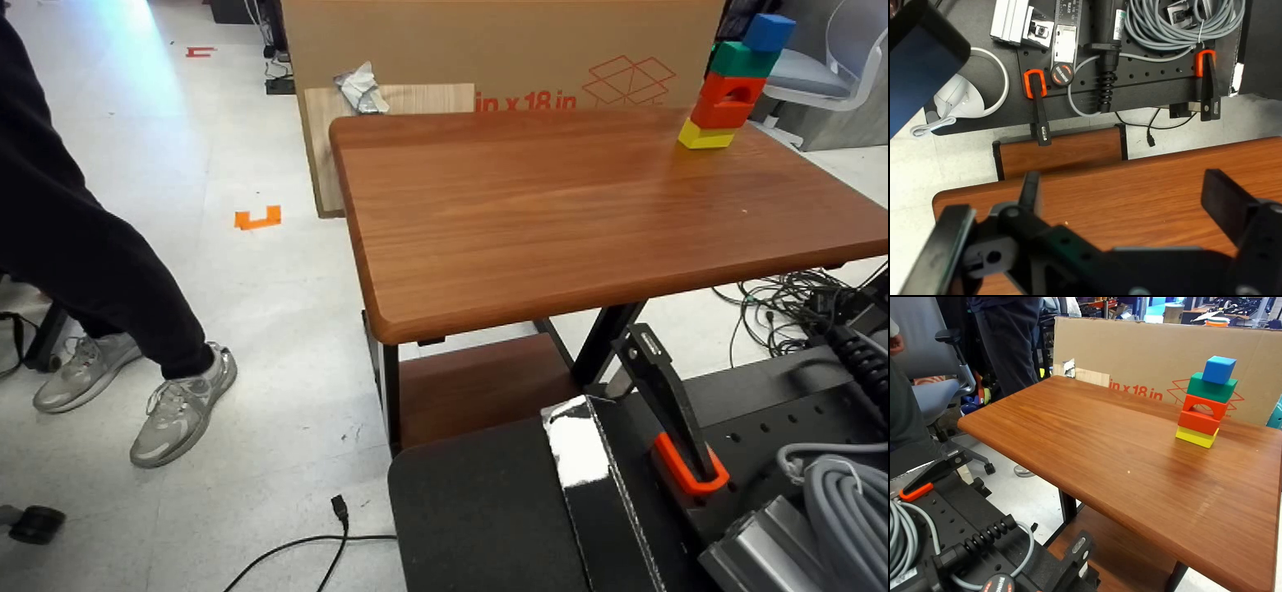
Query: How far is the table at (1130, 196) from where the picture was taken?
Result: 0.493 m
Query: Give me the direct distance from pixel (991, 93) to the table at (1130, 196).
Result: 0.269 m
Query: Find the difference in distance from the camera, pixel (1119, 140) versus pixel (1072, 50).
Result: 0.757 m
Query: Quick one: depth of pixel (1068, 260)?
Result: 0.082 m
